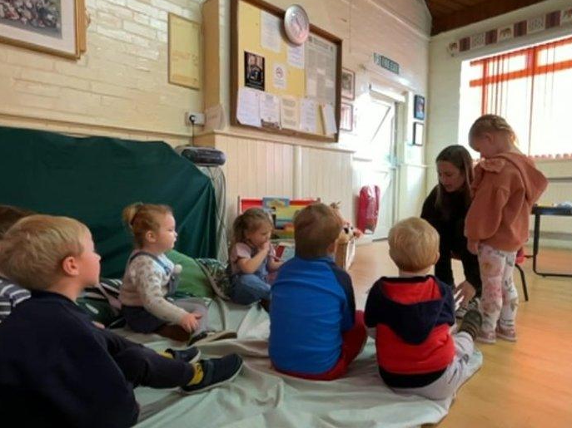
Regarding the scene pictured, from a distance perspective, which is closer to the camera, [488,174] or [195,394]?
[195,394]

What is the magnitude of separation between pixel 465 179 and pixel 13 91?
2.57m

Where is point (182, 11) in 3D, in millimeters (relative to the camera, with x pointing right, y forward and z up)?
(-789, 3087, 1568)

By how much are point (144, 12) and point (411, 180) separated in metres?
4.10

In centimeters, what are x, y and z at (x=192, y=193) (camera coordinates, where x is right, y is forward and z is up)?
(-63, 272, 14)

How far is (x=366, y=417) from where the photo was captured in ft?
3.34

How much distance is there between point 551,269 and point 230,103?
3.06m

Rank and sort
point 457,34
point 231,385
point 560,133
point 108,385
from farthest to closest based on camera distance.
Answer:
point 457,34, point 560,133, point 231,385, point 108,385

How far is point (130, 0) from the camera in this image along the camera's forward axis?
279cm

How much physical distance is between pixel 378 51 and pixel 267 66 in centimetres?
215

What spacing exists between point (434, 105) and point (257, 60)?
3.49m

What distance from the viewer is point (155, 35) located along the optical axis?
2929 mm

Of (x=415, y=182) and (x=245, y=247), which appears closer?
(x=245, y=247)

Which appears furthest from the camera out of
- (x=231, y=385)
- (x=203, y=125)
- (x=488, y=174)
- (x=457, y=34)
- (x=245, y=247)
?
(x=457, y=34)

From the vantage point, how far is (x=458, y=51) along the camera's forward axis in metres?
5.43

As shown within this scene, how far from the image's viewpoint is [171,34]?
302 centimetres

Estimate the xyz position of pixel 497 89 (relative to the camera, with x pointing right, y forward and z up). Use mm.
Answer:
(2862, 5108, 1688)

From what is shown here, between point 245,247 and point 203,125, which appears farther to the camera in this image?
point 203,125

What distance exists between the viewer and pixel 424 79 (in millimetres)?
5777

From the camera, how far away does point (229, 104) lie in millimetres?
3219

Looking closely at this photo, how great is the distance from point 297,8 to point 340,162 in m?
1.52

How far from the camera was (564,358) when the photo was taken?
1.48m

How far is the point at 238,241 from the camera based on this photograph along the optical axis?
6.85 feet
